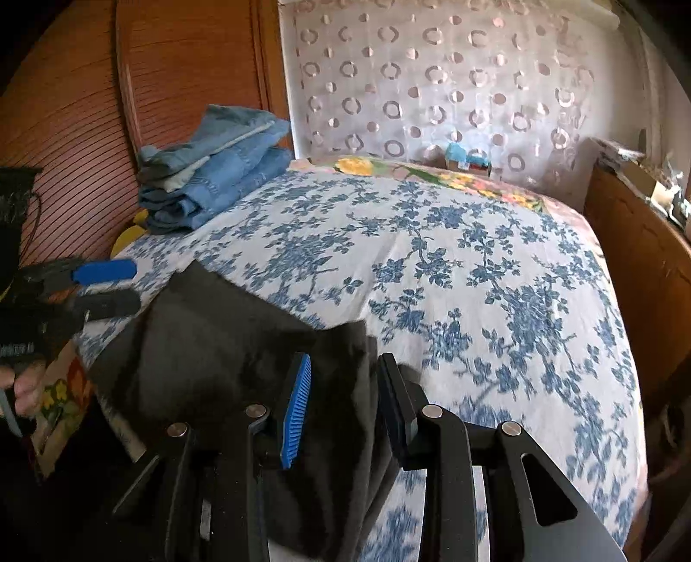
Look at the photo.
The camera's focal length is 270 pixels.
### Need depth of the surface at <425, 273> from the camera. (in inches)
10.4

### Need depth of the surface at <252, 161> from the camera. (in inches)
17.3

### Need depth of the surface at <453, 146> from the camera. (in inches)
63.0

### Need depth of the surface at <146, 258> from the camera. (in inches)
13.9

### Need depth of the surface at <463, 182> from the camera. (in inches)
44.6

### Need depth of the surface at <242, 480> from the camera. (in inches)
2.0

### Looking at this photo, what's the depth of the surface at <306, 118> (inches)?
73.5

